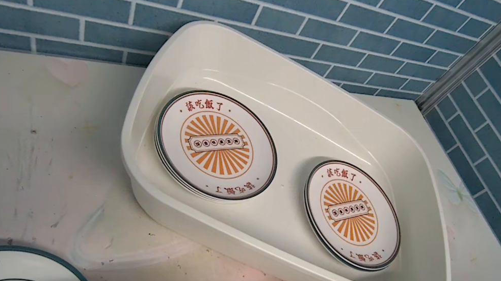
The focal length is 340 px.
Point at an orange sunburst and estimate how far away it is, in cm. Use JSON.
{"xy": [225, 163], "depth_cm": 49.0}
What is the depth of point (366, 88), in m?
0.826
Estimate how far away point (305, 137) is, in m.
0.616
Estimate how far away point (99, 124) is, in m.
0.458
